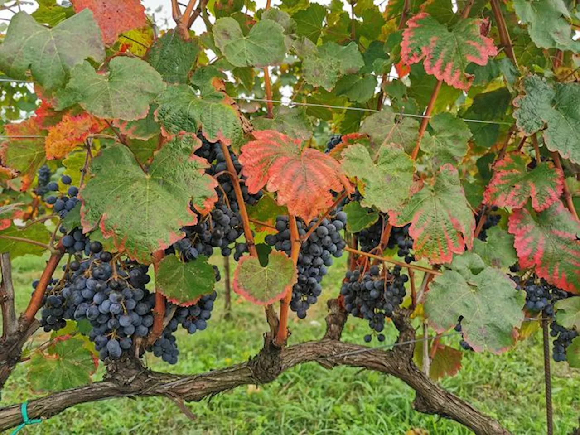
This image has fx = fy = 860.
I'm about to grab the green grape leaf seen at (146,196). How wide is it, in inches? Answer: 5.7 in
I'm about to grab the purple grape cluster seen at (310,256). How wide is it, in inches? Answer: 3.9 in
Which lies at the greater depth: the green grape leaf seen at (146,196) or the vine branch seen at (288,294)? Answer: The vine branch is farther.
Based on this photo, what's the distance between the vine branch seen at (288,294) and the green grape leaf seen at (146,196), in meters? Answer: About 0.258 m, straight-line.
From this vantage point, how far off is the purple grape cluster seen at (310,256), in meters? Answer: I'd estimate 1.114 m.
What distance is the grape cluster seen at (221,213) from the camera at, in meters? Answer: It's 1.037 m away.
